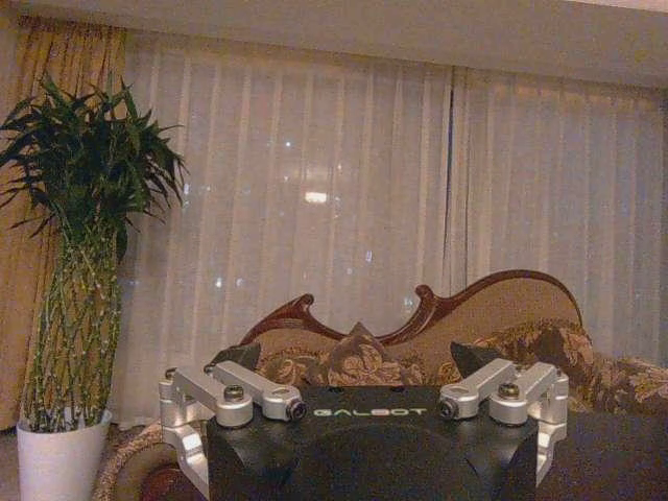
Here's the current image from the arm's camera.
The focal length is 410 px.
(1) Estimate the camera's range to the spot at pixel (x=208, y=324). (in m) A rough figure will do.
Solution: 2.50
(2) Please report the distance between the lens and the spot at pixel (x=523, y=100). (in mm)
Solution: 2763
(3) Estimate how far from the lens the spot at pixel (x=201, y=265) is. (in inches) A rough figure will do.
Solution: 99
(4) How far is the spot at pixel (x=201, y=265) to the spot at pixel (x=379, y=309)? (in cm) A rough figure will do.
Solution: 113
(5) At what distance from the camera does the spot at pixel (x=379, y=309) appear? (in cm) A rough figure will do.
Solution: 259
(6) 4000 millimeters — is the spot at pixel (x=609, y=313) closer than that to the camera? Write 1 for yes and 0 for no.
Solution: 1
